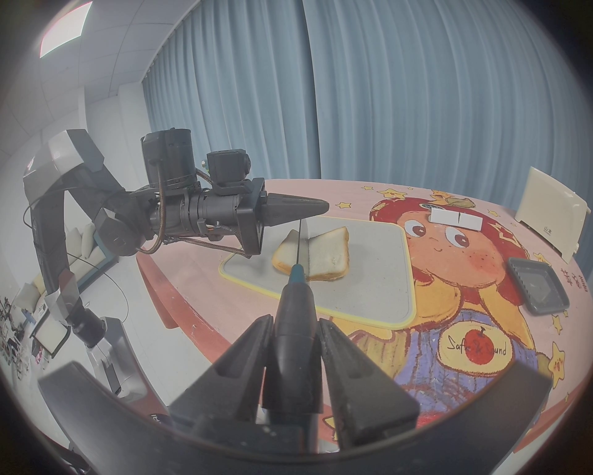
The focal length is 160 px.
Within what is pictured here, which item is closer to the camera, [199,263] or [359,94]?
[199,263]

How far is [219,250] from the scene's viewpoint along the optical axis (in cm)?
26.7

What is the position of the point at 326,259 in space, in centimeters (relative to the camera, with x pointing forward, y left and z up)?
(19.8, -3.7, -2.7)

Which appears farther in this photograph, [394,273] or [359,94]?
[359,94]

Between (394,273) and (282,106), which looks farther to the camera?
(282,106)

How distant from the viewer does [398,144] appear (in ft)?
2.406

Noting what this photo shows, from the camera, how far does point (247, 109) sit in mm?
1060

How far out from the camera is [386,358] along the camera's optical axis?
104mm

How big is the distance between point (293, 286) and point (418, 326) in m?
0.134

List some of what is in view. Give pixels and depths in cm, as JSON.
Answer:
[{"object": "tan crust", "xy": [321, 251], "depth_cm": 21.1}, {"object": "teal collar", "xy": [298, 275], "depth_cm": 10.6}]

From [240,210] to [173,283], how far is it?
0.192 metres

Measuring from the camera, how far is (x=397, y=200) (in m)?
0.362

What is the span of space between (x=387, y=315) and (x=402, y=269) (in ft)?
0.236

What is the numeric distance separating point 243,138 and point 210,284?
141.9cm

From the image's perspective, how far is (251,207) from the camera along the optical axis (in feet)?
0.430

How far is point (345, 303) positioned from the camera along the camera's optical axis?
15.5cm

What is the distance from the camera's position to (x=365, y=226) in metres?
0.273

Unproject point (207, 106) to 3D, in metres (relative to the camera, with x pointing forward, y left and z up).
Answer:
(1.169, 0.882, 1.292)
